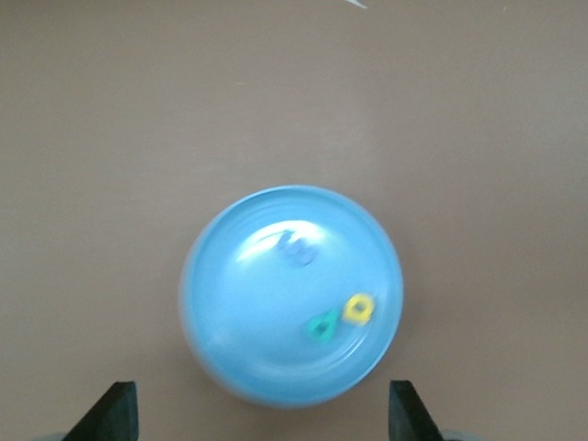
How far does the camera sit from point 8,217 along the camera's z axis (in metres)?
0.402

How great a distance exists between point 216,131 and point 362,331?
0.238m

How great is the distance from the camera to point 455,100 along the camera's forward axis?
1.420 feet

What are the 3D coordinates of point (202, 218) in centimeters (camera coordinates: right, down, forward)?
(-8.8, -0.1, 41.2)

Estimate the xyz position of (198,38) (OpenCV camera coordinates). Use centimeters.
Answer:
(-9.5, -18.0, 42.2)

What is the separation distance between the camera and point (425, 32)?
43.5cm

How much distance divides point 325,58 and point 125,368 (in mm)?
358

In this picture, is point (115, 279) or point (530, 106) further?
point (530, 106)

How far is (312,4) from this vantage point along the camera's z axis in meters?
0.430

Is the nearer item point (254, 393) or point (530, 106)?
point (254, 393)

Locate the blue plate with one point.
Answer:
[255, 323]

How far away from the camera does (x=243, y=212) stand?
40.1 cm

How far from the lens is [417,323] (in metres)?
0.417

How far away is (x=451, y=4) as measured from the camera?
0.438 meters

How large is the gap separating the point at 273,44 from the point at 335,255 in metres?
0.217

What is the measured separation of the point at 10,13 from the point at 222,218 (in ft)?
0.952

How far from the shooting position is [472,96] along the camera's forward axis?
434 millimetres
